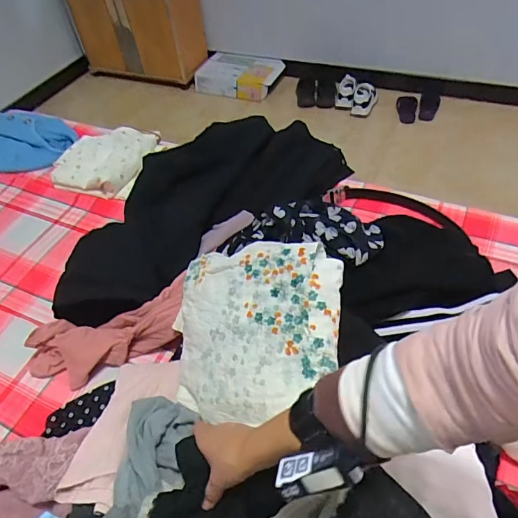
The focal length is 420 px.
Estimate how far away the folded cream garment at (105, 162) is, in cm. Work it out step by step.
Opposite edges: (51, 180), (159, 136)
Physical span ≈ 32.6 cm
Span in pixels = sqrt((159 - 51)^2 + (180 - 136)^2) = 117 px
Distance from the camera = focal length * physical span / span in pixels = 420 * 32.6 / 117 = 117.0 cm
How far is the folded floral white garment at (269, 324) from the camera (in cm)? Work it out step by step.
Opposite edges: (257, 242), (257, 426)
Physical span ≈ 25.7 cm
Span in pixels = 426 - 242 = 184 px
Distance from the camera = focal length * physical span / span in pixels = 420 * 25.7 / 184 = 58.7 cm
